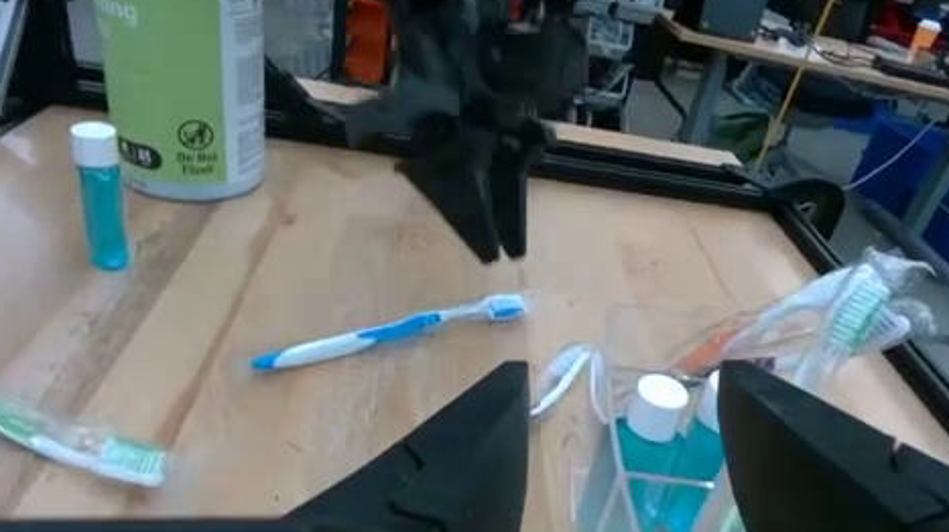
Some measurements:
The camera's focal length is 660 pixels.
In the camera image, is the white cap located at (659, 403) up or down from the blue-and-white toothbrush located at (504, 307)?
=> Down.
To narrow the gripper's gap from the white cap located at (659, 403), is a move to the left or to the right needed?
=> Right.
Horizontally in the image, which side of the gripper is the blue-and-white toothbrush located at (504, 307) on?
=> Left.
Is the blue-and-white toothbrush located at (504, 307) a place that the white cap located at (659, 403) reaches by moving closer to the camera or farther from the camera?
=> Farther.
